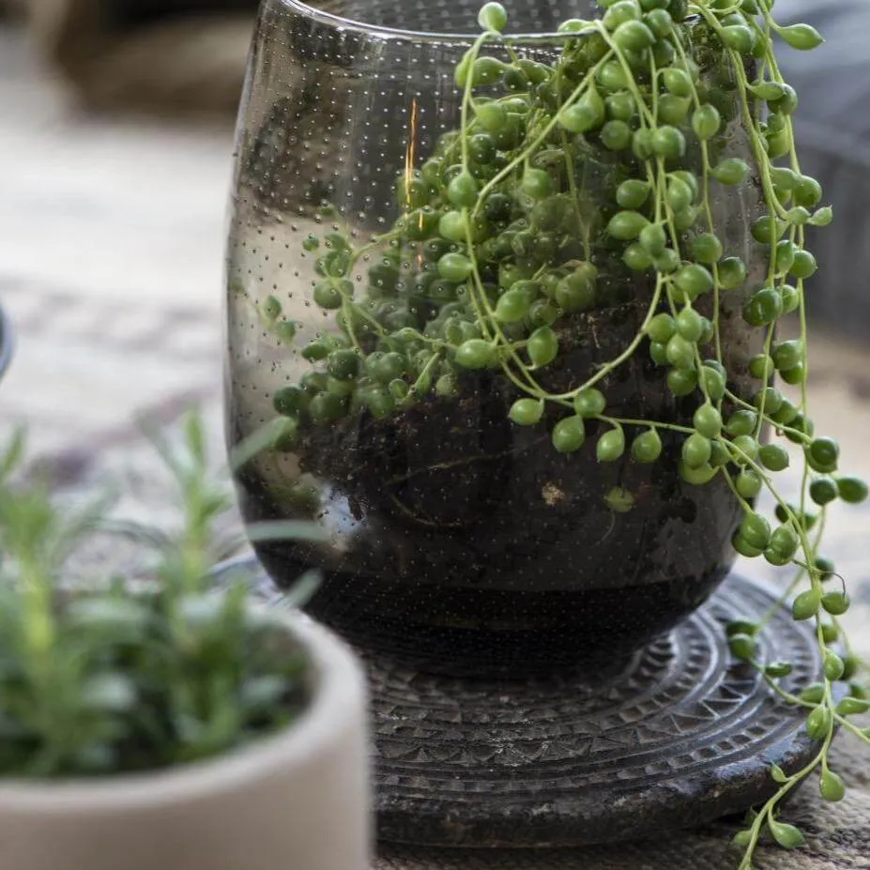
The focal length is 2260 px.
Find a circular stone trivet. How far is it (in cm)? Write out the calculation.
Pixel: (590, 740)
Endpoints: (379, 782), (816, 679)
Apparent size = √((816 − 379)² + (782 − 679)²) = 449 px
Real size ≈ 11.3 cm
Depth = focal length × real size ÷ apparent size = 2260 × 11.3 ÷ 449 = 56.9 cm
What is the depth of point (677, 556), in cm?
57.1
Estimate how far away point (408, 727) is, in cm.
57.5
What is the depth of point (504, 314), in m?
0.525
